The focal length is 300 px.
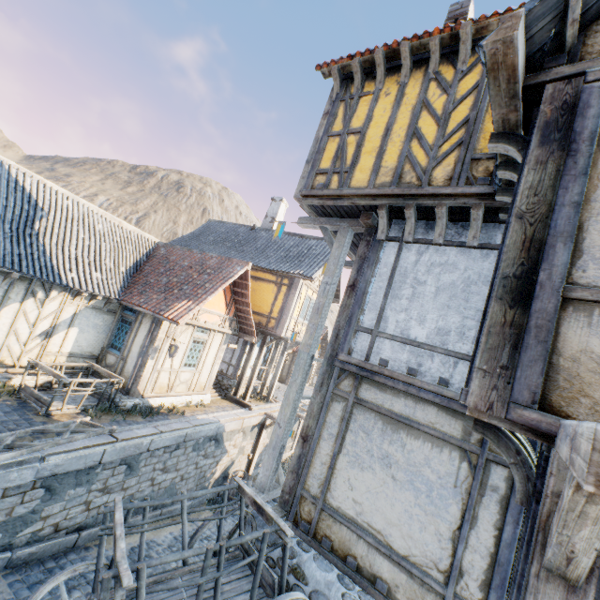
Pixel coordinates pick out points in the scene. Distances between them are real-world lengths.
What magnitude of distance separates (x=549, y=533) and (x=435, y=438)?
2926 millimetres

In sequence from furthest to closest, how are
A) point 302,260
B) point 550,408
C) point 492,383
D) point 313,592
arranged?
point 302,260
point 313,592
point 492,383
point 550,408

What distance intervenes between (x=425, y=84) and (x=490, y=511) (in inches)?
271

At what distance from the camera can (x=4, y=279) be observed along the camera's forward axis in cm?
831

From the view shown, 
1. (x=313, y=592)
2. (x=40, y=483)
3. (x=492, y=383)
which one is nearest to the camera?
(x=492, y=383)

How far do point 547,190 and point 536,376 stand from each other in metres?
1.55

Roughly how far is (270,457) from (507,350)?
5006 mm

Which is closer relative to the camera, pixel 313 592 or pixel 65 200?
pixel 313 592

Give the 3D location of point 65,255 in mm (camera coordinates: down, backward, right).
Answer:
(-1458, -9820, -7687)

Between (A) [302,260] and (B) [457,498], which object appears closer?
(B) [457,498]

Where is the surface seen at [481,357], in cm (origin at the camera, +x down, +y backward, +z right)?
(47, -243, 147)

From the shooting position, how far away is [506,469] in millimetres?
3914

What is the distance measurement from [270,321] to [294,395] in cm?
919

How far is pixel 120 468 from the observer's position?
8.09 metres

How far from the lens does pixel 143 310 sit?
10.5 m

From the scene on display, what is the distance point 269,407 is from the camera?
16.0m

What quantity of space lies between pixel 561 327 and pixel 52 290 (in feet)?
39.7

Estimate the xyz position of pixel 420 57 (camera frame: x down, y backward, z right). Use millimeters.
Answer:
(-4635, -5738, 2304)

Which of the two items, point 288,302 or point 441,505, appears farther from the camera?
point 288,302

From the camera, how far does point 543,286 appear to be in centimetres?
229

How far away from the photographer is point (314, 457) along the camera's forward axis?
5277 millimetres

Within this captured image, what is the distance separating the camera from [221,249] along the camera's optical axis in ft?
57.2

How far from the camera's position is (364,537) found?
450cm
